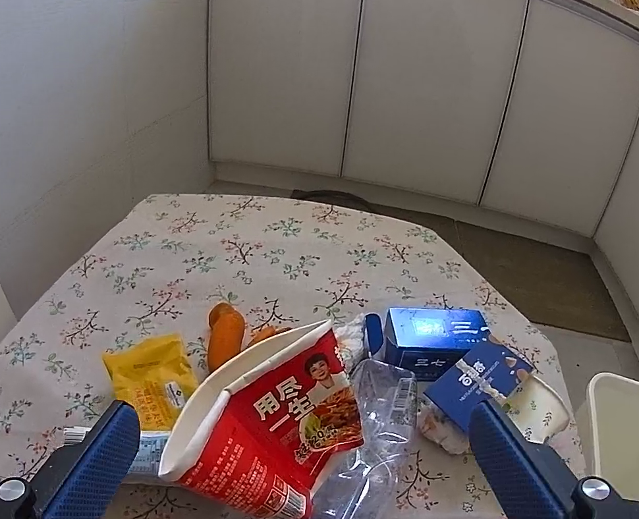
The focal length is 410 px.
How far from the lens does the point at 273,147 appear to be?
3.651ft

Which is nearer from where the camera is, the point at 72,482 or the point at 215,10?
the point at 72,482

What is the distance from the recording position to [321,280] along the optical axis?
0.46 meters

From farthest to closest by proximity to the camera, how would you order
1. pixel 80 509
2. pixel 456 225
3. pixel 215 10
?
pixel 456 225 → pixel 215 10 → pixel 80 509

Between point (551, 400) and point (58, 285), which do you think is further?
point (58, 285)

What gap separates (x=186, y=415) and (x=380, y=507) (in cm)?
14.4

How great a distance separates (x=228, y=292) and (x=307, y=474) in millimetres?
240

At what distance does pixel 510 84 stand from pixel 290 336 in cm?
93.5

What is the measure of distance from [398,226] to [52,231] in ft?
1.82

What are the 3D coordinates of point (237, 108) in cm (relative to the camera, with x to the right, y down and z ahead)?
(-22.2, -42.1, 105.6)

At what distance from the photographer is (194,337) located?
38.2cm

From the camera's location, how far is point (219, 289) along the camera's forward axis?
17.16 inches

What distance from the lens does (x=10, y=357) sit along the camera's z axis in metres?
0.32

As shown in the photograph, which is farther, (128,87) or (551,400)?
(128,87)

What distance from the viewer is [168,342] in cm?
33.6

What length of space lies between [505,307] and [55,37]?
759 millimetres

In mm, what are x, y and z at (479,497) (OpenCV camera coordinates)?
(131, 188, 268)

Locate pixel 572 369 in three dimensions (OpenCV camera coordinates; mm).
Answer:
(547, 224, 728)

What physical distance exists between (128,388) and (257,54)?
921mm

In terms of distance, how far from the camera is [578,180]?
96.7 centimetres

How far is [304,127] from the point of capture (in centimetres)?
105.8

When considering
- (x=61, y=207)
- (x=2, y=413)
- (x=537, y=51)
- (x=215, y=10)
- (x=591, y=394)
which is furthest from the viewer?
(x=215, y=10)

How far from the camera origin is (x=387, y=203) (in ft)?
3.82
